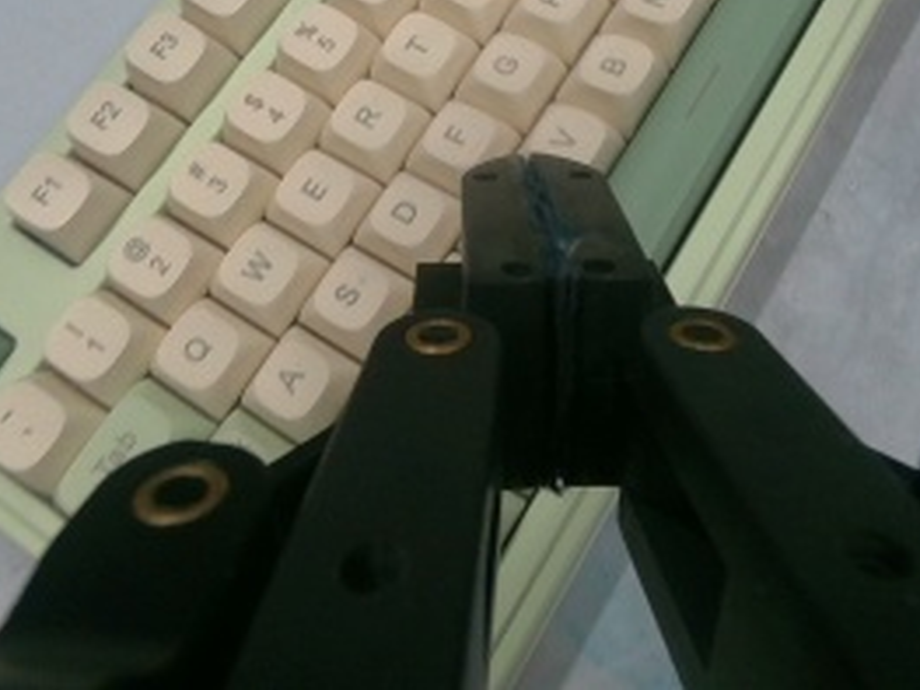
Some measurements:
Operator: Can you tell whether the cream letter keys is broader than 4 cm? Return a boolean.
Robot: false
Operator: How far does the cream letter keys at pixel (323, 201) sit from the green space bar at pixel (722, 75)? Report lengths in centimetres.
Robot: 8.2
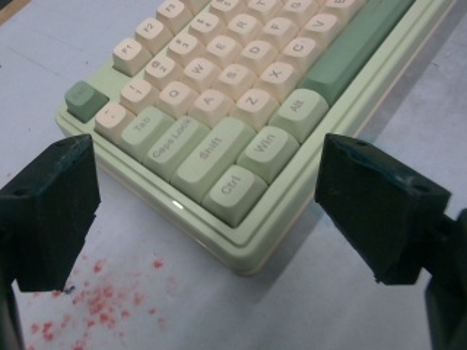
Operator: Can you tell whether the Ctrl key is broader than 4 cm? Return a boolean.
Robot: false
